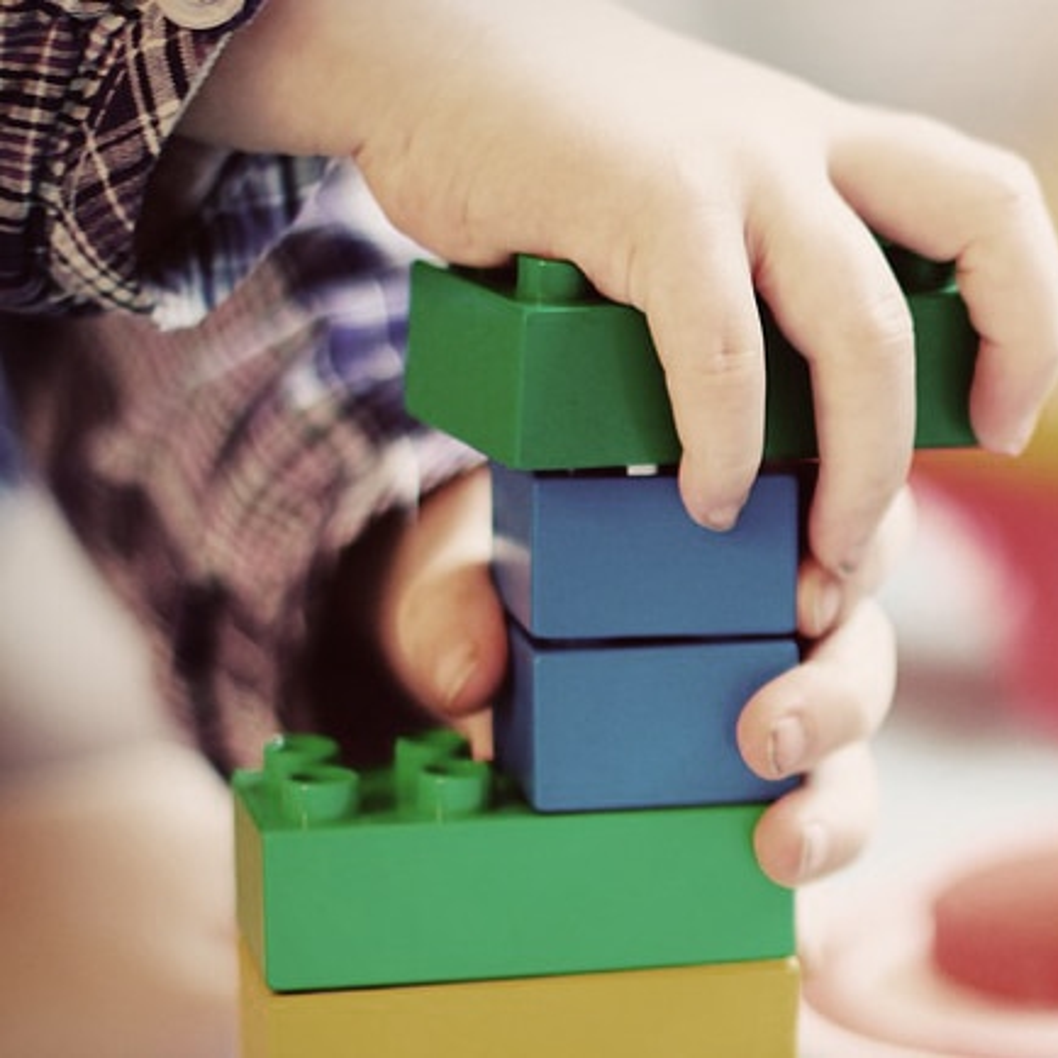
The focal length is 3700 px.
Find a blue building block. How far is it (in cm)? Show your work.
Location: (642, 559)
Edge pixels: (496, 544), (795, 571)
Span in pixels = sqrt((795 - 496)**2 + (571 - 544)**2) = 300 px
Actual span ~ 3.3 cm
Depth = focal length * actual span / span in pixels = 3700 * 3.3 / 300 = 40.7 cm
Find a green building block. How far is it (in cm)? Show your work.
Location: (613, 376)
Edge pixels: (408, 366), (969, 376)
Span in pixels = sqrt((969 - 408)**2 + (376 - 366)**2) = 561 px
Actual span ~ 6.0 cm
Depth = focal length * actual span / span in pixels = 3700 * 6.0 / 561 = 39.6 cm
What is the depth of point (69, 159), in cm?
43.4
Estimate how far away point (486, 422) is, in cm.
39.9
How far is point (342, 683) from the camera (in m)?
0.531
